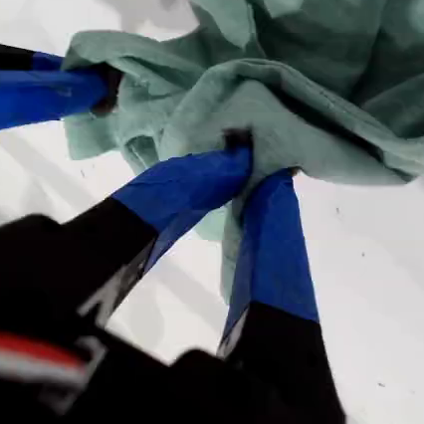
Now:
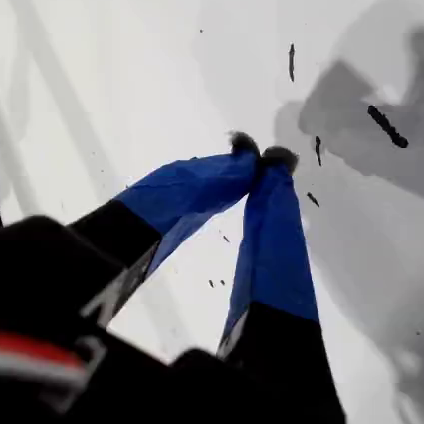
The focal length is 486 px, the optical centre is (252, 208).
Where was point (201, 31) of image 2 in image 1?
[362, 257]
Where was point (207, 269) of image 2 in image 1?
out of view
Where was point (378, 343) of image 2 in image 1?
out of view
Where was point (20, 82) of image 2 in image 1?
[159, 318]
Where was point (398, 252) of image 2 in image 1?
out of view
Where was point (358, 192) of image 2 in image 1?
out of view
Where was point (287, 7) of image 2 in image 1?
out of view
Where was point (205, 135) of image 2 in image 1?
[384, 326]
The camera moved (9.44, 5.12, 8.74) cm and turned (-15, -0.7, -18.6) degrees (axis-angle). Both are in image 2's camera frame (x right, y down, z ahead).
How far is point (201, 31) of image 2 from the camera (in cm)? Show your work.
Match in image 1: (362, 257)
Lens distortion: small
With the camera's turn undone = (362, 257) rotated by (15, 0.7, 18.6) degrees = (367, 165)
Parallax in x = 367 - 201 = 166 px
Pixels from centre = 367 - 252 = 115 px
Depth = (focal length * move right - pixels from centre * move ahead) / parallax = (486 * 9.44 - 115 * 8.74) / 166 = (4587.84 - 1005.1) / 166 = 3582.74 / 166 = 21.6 cm
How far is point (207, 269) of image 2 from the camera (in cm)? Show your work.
Match in image 1: out of view, so can't triangulate
Estimated depth ≈ 26.3 cm
